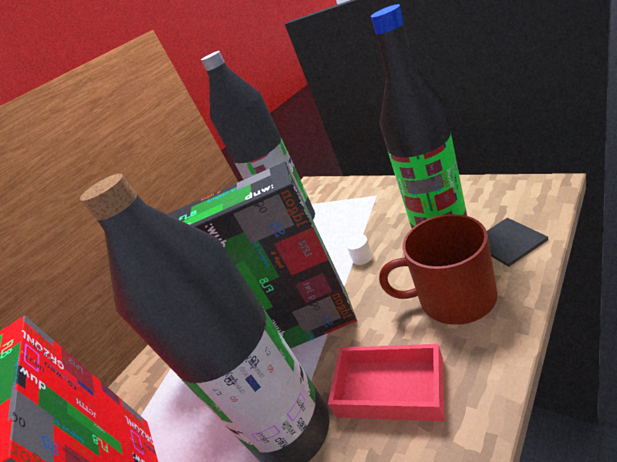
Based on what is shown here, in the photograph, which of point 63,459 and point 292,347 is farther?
point 292,347

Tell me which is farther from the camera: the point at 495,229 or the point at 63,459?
the point at 495,229

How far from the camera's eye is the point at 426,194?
496 mm

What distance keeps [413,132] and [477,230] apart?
129 millimetres

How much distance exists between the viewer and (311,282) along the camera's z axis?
462 mm

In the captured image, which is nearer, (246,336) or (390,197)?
(246,336)

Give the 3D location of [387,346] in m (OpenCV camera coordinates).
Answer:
(0.084, 0.123, 0.430)

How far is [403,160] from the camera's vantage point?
1.569 feet

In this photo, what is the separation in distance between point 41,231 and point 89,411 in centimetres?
46.2

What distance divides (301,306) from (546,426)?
1.102m

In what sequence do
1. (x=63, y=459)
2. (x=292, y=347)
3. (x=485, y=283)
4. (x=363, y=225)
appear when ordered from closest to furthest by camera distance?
(x=63, y=459), (x=485, y=283), (x=292, y=347), (x=363, y=225)

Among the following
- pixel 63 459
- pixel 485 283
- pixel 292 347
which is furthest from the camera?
pixel 292 347

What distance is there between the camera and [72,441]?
0.326 meters

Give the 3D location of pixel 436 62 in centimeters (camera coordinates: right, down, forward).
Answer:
(22.4, -29.5, 70.9)

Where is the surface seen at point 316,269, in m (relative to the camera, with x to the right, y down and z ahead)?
(0.009, 0.043, 0.453)

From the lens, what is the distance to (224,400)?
32.3 centimetres

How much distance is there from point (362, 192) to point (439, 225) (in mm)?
282

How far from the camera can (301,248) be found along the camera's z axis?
435 mm

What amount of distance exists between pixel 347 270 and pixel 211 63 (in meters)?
0.356

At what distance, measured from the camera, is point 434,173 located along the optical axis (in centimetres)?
47.9

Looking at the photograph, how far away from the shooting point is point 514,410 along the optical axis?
359 mm

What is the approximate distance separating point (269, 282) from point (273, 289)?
0.44 inches

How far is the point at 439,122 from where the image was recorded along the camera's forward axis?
451 mm
